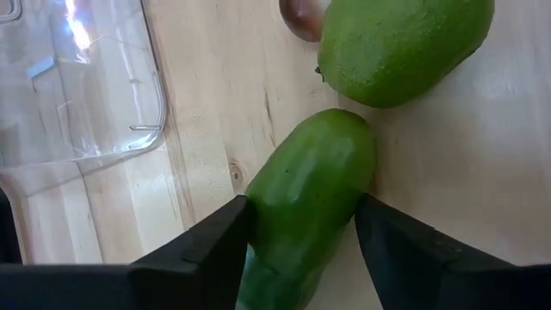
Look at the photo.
the green round fruit vertical alignment error from the gripper axis, hand camera (centimetres; count up as positive) = 6
the green round fruit left/right of gripper = right
viewer distance to the green cucumber (centimetres) = 10
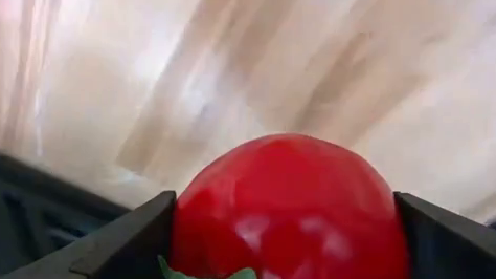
viewer distance to the red tomato located at (290,230) (centimetres) = 8
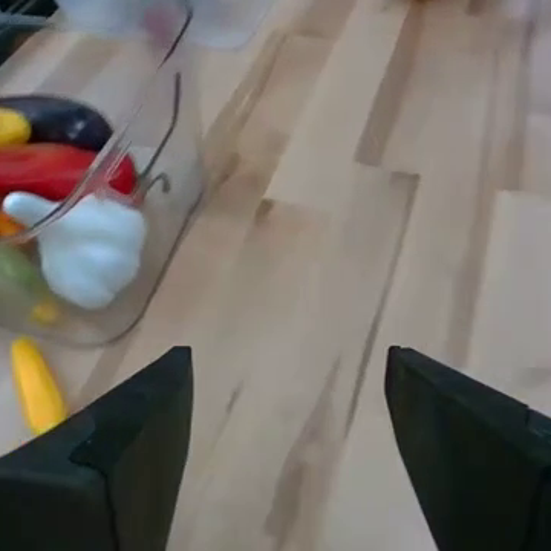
viewer distance to the small yellow pepper located at (34,384) (centimetres) = 25
